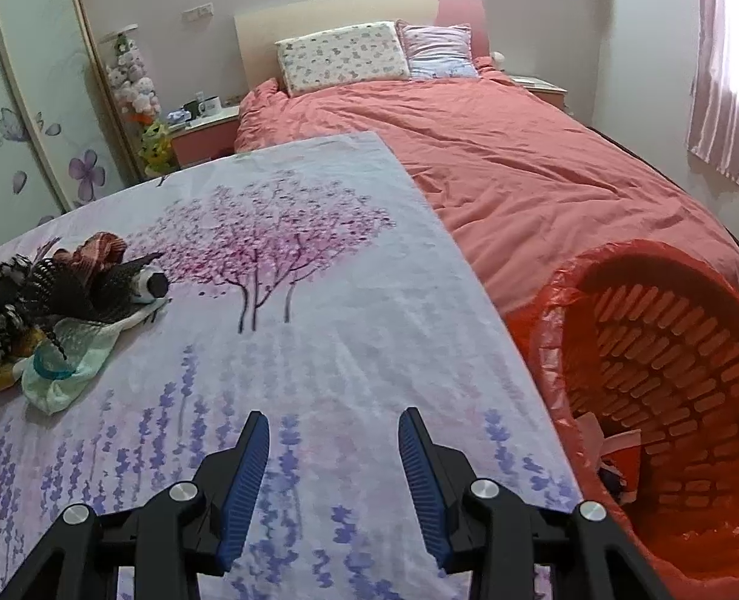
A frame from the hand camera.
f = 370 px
1. the surface at x=538, y=444 or the surface at x=436, y=283 nearer to camera
Return JSON.
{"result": "surface at x=538, y=444"}
2. Does the surface at x=220, y=239 fall at a range of less than 60 cm from the camera? Return JSON.
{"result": true}
3. Find the distance between the surface at x=429, y=72 and the camera. (Unit: cm) Return JSON.
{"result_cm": 178.0}
4. What is the distance between the camera and the surface at x=445, y=313 (cm)? Return JSON.
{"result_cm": 20.6}
